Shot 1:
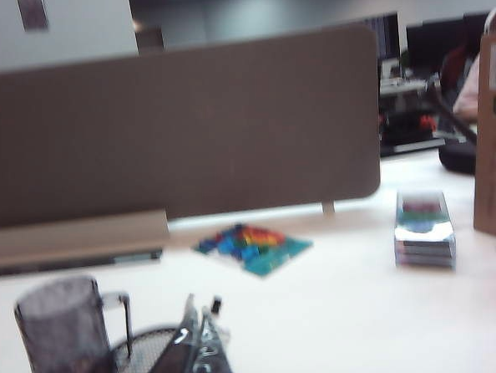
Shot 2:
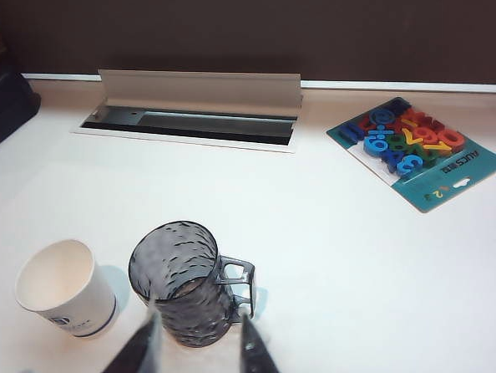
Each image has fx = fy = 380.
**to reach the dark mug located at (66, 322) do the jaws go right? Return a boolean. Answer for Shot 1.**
False

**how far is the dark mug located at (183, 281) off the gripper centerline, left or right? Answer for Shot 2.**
Left 49 mm

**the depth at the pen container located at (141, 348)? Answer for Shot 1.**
407 mm

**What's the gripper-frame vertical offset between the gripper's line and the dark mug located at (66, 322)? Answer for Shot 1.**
Down 219 mm

